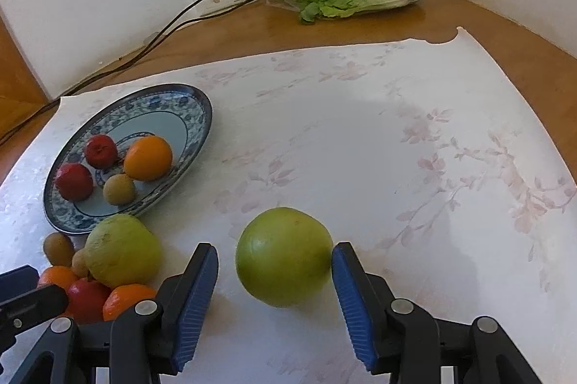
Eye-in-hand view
Which is nearer to the camera, would you say: the plate or the big green fruit @ (285,249)? Reply in plain English. The big green fruit is the nearer one.
Do you know how wide the big green fruit @ (285,249) is? Reply in plain English. It measures about 40 mm.
Now find how far the brown kiwi @ (58,247) is from the plate @ (174,113). Reply in plain English. Roughly 157 mm in a straight line.
depth check: the red fruit @ (74,183) vs the brown kiwi @ (58,247), which is farther
Reply in plain English. It would be the red fruit.
